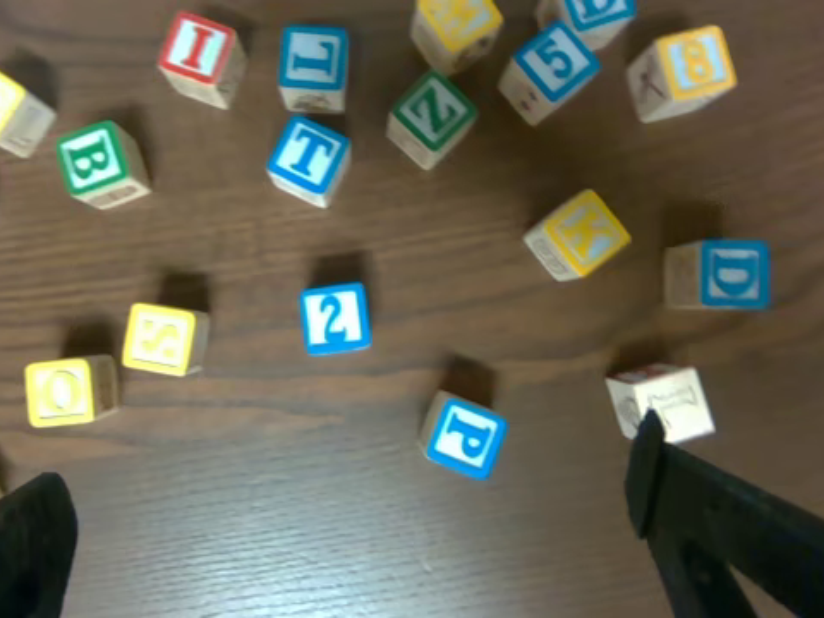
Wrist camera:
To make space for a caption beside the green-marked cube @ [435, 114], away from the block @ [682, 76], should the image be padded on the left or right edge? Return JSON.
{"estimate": "left"}
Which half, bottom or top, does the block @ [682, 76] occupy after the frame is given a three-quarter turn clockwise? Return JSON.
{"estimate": "top"}
